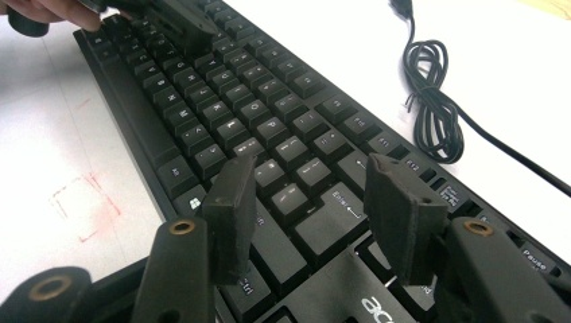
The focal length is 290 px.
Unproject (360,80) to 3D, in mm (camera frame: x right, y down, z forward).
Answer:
(57, -62, 223)

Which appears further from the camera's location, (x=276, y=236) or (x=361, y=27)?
(x=361, y=27)

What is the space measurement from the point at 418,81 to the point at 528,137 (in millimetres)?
77

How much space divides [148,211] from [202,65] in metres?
0.11

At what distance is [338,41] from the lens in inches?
10.00

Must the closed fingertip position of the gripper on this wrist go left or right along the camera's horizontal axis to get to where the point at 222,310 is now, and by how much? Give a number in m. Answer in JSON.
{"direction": "left", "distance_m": 0.034}

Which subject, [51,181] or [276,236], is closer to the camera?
[276,236]

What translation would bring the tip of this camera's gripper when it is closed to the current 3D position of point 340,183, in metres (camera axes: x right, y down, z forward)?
(0.018, 0.005, 0.032)

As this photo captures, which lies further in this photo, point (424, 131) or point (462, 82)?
point (462, 82)

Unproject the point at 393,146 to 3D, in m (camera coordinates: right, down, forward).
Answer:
(0.057, -0.008, 0.154)

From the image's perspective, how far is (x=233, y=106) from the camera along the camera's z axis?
0.18m

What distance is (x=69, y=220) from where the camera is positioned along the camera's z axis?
164 millimetres

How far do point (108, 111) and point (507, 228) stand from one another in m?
0.25

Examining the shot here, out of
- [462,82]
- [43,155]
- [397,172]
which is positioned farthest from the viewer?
[462,82]

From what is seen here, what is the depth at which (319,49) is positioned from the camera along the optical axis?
248 mm

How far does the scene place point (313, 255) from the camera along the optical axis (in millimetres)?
127

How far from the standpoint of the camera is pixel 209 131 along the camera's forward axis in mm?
177

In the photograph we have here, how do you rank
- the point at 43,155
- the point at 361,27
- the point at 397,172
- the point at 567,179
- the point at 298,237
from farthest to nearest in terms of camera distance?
the point at 361,27 → the point at 43,155 → the point at 567,179 → the point at 298,237 → the point at 397,172

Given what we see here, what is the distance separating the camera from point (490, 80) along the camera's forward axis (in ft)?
0.72

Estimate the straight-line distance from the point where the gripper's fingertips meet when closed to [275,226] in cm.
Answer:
3.5

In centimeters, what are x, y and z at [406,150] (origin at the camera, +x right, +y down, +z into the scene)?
(6.5, -0.6, 15.6)

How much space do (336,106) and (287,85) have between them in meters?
0.04

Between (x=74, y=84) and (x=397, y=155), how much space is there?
251mm

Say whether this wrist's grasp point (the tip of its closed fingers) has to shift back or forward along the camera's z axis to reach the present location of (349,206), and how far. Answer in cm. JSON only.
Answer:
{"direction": "forward", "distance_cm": 2.5}

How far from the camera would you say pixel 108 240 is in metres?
0.16

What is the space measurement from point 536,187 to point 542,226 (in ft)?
0.08

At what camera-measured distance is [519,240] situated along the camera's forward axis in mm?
124
